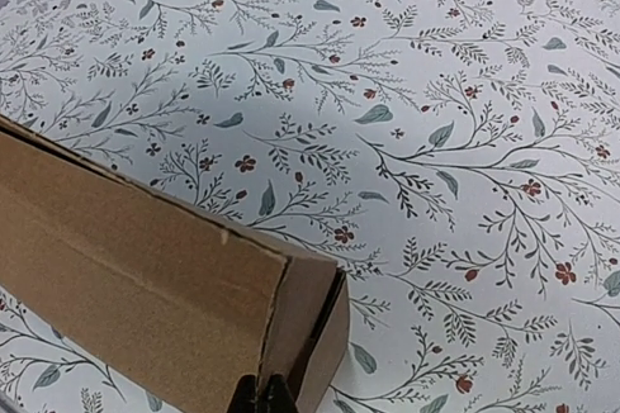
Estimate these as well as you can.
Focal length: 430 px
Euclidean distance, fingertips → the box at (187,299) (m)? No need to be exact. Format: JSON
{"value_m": 0.05}
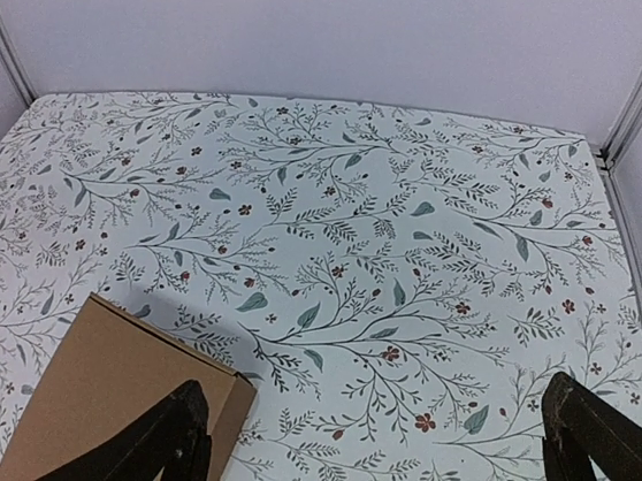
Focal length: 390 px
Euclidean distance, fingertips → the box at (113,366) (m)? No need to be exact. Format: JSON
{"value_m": 0.30}
